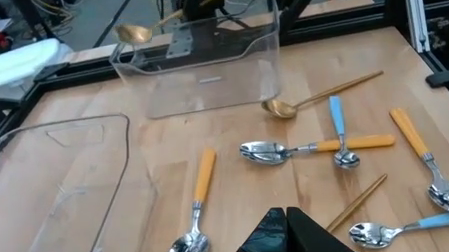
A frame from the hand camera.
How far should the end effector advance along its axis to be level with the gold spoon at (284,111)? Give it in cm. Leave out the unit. 37.2
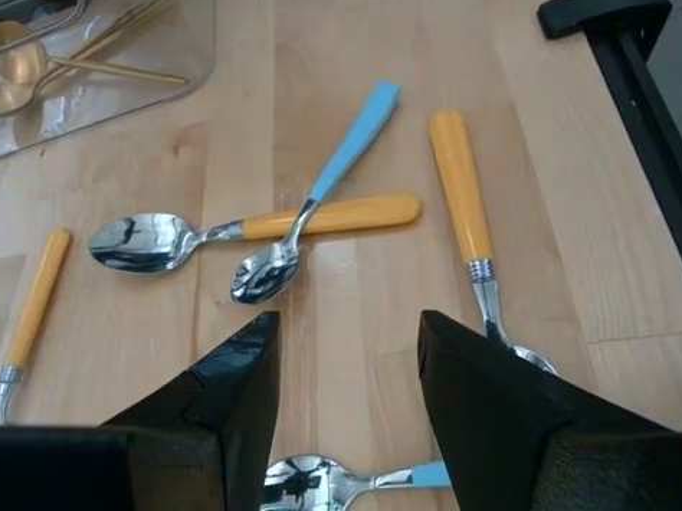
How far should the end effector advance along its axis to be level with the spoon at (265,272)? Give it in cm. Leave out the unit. 12.0
